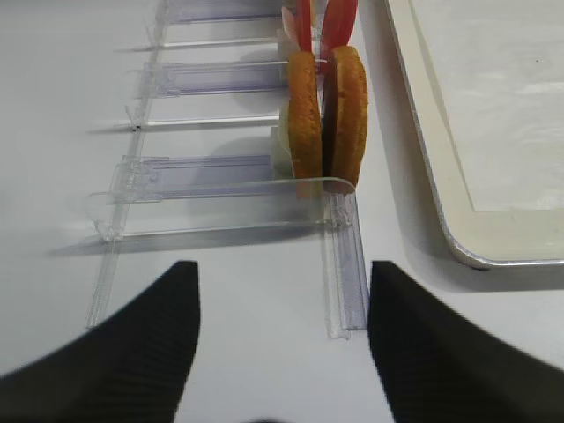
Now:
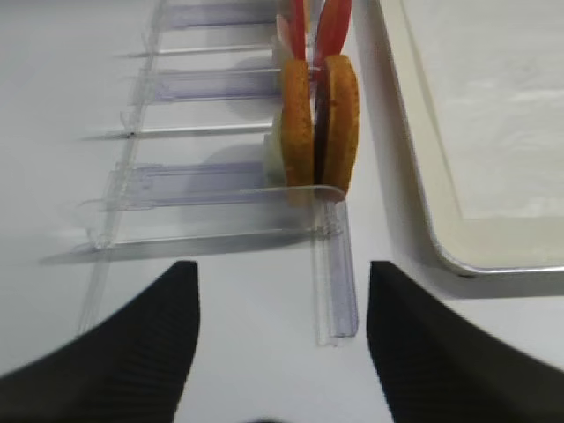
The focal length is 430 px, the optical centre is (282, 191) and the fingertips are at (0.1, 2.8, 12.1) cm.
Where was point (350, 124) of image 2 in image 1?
[359, 116]
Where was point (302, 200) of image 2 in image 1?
[311, 192]
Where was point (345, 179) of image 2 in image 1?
[354, 171]
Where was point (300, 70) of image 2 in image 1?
[306, 61]
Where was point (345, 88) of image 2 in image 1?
[353, 79]
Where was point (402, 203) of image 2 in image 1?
[412, 195]
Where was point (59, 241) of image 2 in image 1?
[66, 234]
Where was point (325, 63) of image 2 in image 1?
[332, 54]
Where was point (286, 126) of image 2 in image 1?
[293, 118]
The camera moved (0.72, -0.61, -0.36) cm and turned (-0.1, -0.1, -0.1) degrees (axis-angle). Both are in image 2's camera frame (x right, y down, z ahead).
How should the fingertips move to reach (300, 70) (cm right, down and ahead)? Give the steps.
In image 1: (306, 61)
Lens distortion: small, but the point shifts too little to triangulate reliably
Estimated depth ≈ 26.7 cm
Right of the camera = (x − centre x) × depth ÷ focal length = (300 − 282) × 26.7 ÷ 430 = 1.1 cm
Down from the camera = (y − centre y) × depth ÷ focal length = (70 − 191) × 26.7 ÷ 430 = -7.5 cm
Offset = (right, down, depth) − fingertips = (1.1, -7.5, 26.7) − (0.1, 2.8, 12.1) = (1.0, -10.3, 14.6) cm
Is that point where the fingertips would close? no
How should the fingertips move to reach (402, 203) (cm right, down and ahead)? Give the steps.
In image 1: (412, 195)
Lens distortion: small
With the camera's turn undone = (412, 195) rotated by (0.1, 0.1, 0.1) degrees = (413, 194)
Shift in x = 413 − 402 = 11 px
Pixels from centre = 413 − 282 = 131 px
Depth = (focal length × move right − pixels from centre × move ahead) ÷ shift = (430 × 0.72 − 131 × (-0.36)) ÷ 11 = (309.6 − (-47.16)) ÷ 11 = 356.76 ÷ 11 = 32.4 cm
Right of the camera = (x − centre x) × depth ÷ focal length = (402 − 282) × 32.4 ÷ 430 = 9.0 cm
Down from the camera = (y − centre y) × depth ÷ focal length = (203 − 191) × 32.4 ÷ 430 = 0.9 cm
Offset = (right, down, depth) − fingertips = (9.0, 0.9, 32.4) − (0.1, 2.8, 12.1) = (8.9, -1.9, 20.3) cm
Is that point where the fingertips would close? no
